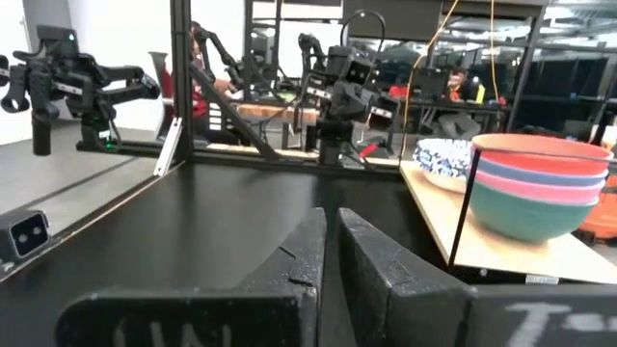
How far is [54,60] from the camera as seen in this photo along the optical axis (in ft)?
2.451

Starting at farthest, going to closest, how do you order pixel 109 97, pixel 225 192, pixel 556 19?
pixel 556 19
pixel 109 97
pixel 225 192

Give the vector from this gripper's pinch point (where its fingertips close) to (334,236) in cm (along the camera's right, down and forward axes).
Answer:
(3.0, 7.6, 37.6)

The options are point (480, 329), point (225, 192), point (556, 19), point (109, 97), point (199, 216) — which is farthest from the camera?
point (556, 19)

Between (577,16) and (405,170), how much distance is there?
478.7 cm

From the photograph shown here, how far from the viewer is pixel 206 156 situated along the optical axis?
81.2cm

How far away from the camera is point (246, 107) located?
1787 mm

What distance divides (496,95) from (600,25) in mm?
1305

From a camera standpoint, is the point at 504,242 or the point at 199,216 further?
the point at 199,216

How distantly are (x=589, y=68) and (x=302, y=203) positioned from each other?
4917 mm

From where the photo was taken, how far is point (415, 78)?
4088 millimetres

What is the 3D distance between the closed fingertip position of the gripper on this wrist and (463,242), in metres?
0.347

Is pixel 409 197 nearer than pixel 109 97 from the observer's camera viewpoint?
Yes

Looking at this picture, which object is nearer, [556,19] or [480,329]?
[480,329]

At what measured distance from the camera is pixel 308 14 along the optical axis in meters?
4.049

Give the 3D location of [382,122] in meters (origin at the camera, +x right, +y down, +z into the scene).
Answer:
(0.142, -0.100, 0.598)

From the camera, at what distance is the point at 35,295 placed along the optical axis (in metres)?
0.324

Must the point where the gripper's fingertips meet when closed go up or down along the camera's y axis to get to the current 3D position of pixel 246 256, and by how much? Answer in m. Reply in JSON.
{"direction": "down", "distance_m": 0.089}

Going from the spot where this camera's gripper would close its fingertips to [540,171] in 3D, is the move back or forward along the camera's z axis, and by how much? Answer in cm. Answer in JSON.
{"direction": "forward", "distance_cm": 23.7}

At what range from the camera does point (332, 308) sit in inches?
13.61

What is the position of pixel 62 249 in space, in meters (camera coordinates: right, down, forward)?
(-0.321, 0.096, 0.405)

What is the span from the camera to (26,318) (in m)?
0.295

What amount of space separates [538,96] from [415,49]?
1.712 m

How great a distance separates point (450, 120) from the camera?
429.5cm

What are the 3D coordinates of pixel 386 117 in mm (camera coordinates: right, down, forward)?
(148, -110, 593)

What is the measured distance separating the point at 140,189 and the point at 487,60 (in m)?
4.660

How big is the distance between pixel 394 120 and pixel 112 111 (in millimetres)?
716
